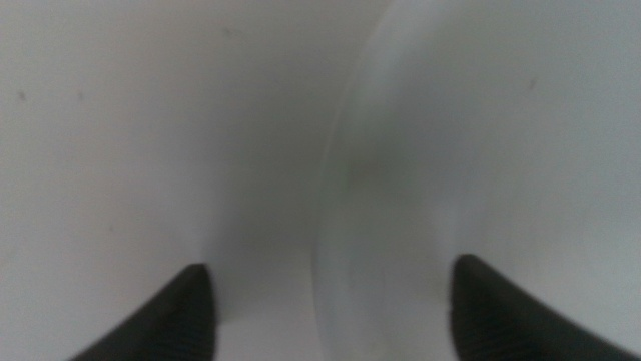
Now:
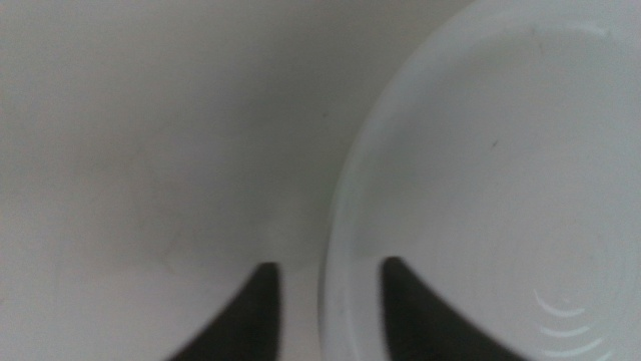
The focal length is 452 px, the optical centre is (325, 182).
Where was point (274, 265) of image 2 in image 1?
on the gripper
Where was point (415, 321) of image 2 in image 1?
on the gripper
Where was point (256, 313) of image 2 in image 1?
on the gripper
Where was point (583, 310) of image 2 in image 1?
out of view
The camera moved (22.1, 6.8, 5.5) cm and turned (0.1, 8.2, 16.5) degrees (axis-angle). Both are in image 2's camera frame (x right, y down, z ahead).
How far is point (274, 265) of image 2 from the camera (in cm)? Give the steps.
In image 1: it moves with the camera, so can't triangulate
Estimated depth: about 11.6 cm
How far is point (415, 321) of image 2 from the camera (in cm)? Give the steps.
In image 1: it moves with the camera, so can't triangulate
Estimated depth: about 8.5 cm
